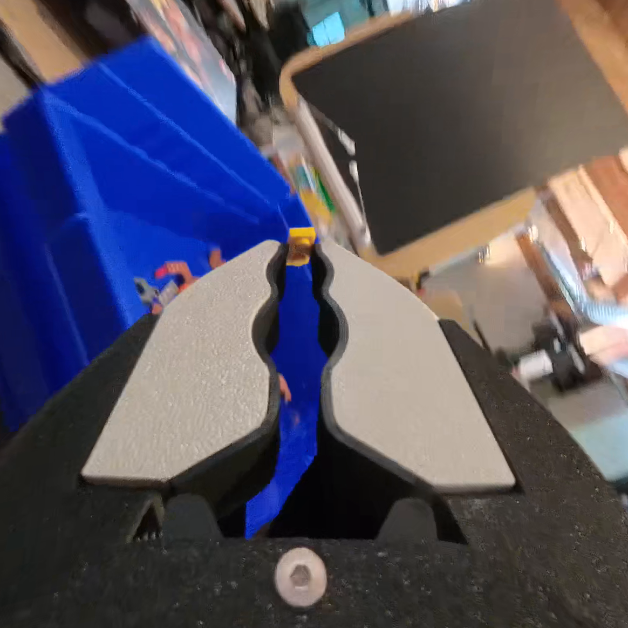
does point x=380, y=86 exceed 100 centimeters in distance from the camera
No

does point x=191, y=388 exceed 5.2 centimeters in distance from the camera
Yes

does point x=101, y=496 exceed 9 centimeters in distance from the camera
No

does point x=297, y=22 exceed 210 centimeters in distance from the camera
Yes

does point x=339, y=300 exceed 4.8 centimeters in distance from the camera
Yes

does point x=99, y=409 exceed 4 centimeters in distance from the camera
Yes

